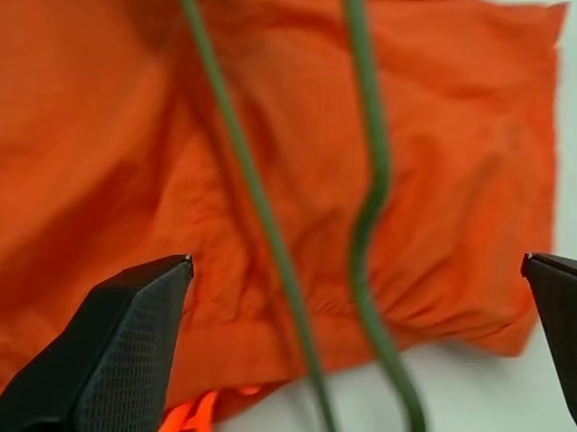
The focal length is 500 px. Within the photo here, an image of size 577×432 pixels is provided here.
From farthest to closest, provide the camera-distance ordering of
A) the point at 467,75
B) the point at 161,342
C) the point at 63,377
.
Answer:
the point at 467,75 > the point at 161,342 > the point at 63,377

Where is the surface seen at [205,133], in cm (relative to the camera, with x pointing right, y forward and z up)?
(-4.0, 24.1, 3.9)

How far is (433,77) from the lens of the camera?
1.008 feet

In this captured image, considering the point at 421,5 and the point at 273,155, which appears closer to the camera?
the point at 273,155

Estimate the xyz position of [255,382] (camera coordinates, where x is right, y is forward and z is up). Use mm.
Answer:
(-12, 193, -65)

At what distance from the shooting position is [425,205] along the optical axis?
23.7 cm

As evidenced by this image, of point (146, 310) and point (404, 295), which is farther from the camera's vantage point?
point (404, 295)

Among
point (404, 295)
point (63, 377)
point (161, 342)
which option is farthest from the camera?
point (404, 295)

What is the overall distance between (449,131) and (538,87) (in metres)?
0.110

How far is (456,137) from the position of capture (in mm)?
274

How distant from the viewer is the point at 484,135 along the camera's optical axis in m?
0.284

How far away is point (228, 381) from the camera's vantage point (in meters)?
0.190

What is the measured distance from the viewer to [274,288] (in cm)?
21.1

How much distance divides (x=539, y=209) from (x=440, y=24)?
0.497ft

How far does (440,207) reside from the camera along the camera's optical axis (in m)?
0.238

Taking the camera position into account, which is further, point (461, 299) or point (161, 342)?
point (461, 299)

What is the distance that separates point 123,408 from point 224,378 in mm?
126

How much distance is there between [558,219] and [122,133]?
0.828ft

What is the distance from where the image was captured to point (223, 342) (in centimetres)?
19.6

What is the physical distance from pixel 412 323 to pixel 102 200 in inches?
5.54

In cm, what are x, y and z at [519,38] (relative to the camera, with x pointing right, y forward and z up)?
(17.0, 35.6, 13.1)

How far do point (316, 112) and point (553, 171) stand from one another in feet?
0.494

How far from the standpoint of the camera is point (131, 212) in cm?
21.2
